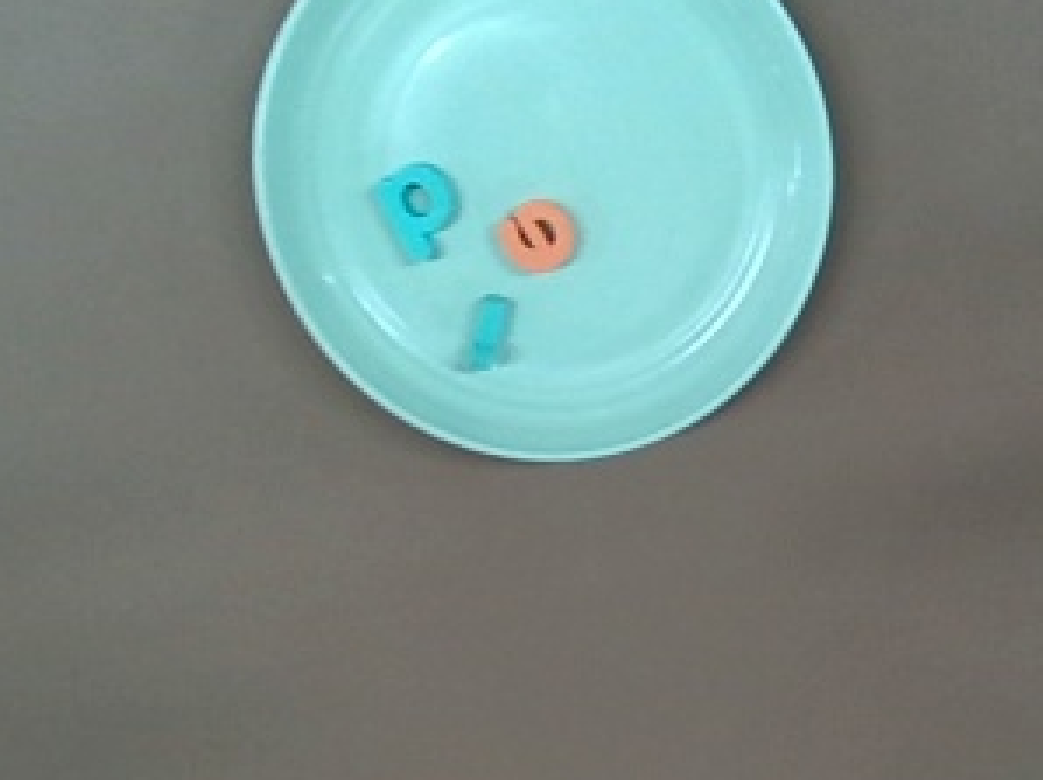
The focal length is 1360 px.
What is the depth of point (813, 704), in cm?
57.1
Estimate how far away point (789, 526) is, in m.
0.54
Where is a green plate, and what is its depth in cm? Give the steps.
Pixel: (617, 47)
Opposite edges: (253, 164), (834, 164)
Size in the image = 834 - 253 = 581 px
Actual size ~ 19.8 cm
Distance from the camera = focal length * actual size / size in the image = 1360 * 19.8 / 581 = 46.3 cm
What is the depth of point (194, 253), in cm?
49.4
